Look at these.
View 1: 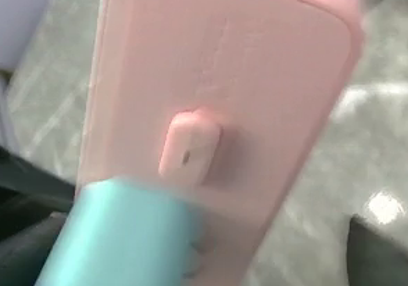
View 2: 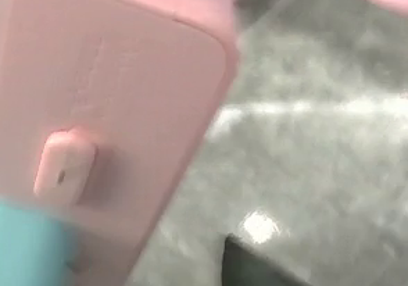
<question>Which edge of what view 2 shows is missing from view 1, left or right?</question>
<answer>right</answer>
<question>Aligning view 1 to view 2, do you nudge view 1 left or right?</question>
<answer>left</answer>
